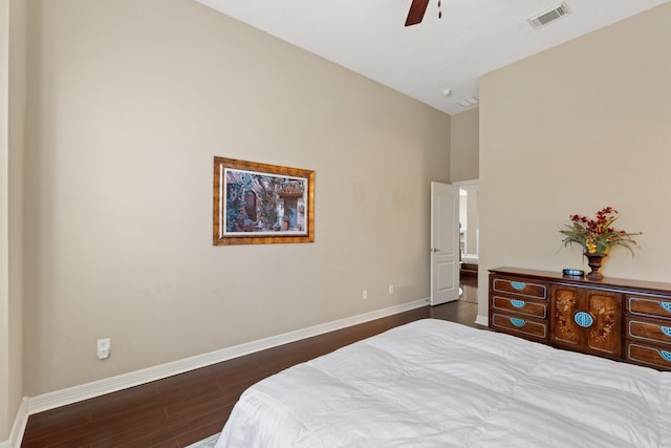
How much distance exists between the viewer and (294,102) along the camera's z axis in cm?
367

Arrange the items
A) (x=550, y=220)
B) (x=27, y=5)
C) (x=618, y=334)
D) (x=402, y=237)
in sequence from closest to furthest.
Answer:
(x=27, y=5), (x=618, y=334), (x=550, y=220), (x=402, y=237)

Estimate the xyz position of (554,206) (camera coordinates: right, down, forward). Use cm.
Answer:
(250, -20, 365)

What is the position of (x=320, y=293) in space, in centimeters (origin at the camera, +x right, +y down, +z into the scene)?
(-19, 85, 393)

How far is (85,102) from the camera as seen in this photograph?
8.02ft

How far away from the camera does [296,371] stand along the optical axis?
4.78 ft

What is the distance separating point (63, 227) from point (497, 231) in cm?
448

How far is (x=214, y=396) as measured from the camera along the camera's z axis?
250cm

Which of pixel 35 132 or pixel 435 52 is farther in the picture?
pixel 435 52

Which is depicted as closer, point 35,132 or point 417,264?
point 35,132

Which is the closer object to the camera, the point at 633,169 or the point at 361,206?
the point at 633,169

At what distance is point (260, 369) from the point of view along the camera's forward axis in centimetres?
295

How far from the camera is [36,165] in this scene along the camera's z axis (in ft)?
7.39

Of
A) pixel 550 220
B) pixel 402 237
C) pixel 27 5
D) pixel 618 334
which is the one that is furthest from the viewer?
pixel 402 237

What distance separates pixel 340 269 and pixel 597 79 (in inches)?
138

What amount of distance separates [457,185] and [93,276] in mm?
5314

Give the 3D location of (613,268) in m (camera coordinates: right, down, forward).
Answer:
(2.81, 0.45, 3.23)

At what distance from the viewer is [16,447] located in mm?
1896

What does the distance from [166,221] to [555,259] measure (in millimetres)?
4094

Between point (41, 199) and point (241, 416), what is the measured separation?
2201 mm

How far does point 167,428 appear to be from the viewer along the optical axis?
2094mm

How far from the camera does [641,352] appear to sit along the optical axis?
2.68 m

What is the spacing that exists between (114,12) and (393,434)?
3448 mm
